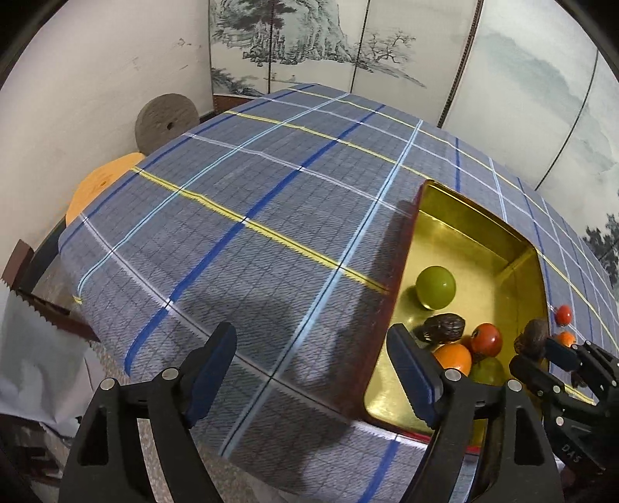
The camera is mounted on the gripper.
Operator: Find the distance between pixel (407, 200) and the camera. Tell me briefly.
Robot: Pixel (407, 200) sits 272 millimeters from the camera.
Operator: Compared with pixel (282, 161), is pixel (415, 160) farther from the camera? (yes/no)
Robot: Yes
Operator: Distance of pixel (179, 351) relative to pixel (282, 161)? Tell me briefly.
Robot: The segment joining pixel (282, 161) and pixel (179, 351) has a length of 251 millimeters.
